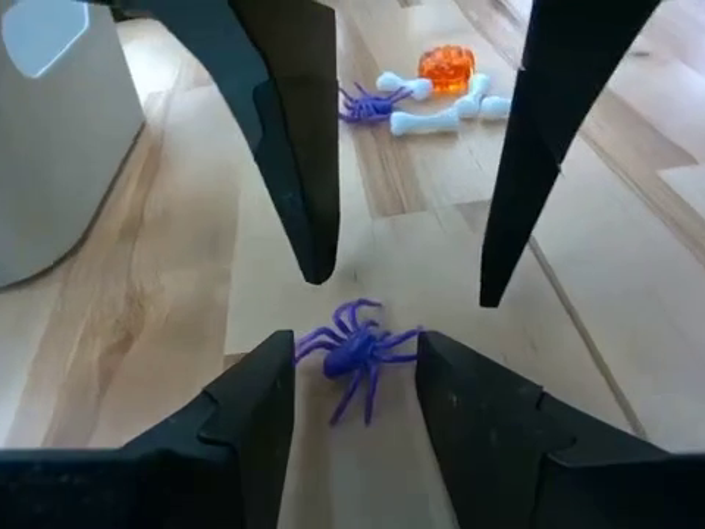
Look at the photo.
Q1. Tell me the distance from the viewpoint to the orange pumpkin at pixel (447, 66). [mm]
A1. 201mm, roughly.

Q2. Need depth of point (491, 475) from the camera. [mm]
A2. Estimated at 74mm.

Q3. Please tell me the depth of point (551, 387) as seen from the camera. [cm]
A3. Roughly 10.6cm from the viewpoint.

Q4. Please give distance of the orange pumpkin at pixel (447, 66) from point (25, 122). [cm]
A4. Estimated: 15.7cm.

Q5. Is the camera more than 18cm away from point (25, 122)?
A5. no

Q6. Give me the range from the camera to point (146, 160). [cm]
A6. Depth: 19.4cm.

